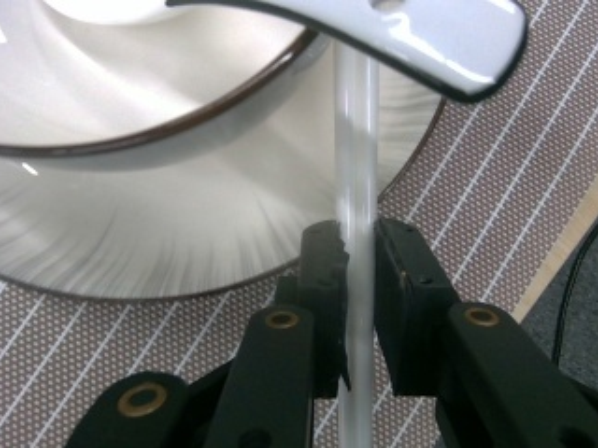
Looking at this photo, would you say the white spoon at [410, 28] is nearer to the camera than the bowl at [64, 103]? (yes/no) yes
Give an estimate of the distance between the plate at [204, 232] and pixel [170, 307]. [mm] approx. 31 millimetres
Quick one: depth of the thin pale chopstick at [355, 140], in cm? approx. 8.4 centimetres
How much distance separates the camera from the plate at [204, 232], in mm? approx. 129 millimetres
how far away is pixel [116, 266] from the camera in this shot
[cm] approx. 11.9 centimetres
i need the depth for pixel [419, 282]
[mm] approx. 72 millimetres
